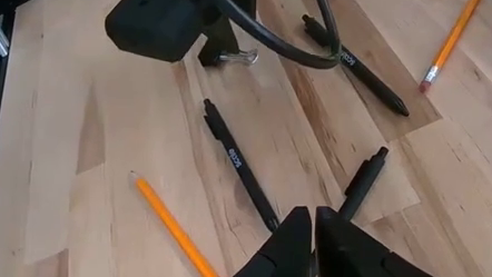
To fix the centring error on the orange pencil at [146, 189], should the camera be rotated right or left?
left
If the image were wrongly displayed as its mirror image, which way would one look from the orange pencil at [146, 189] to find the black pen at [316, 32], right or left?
left
